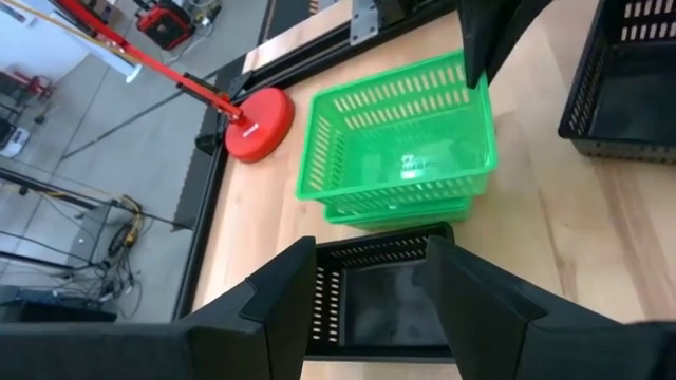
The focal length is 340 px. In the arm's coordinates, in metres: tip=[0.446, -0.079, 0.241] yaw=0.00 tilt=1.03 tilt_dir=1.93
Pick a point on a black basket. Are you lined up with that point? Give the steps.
Black basket: pixel (618, 120)
Where the gripper would land if lowered vertically: (503, 353)
Gap right in the image ~ 0.150 m
Gap up in the image ~ 0.186 m
Image right, in the arm's axes = (cos(yaw), sin(yaw)) = (cos(0.00), sin(0.00)) = (1.000, 0.000)
Image up, in the arm's axes = (-sin(yaw), cos(yaw)) = (0.000, 1.000)
Move = gap right * image right + gap up * image up = 0.150 * (1.000, 0.000) + 0.186 * (0.000, 1.000) = (0.150, 0.186) m
New position = tip + move = (0.446, -0.079) + (0.150, 0.186) = (0.596, 0.107) m
Length of the move = sqrt(0.150**2 + 0.186**2) = 0.239 m
Lined up (within 0.02 m)? 0.239 >= 0.02, so no
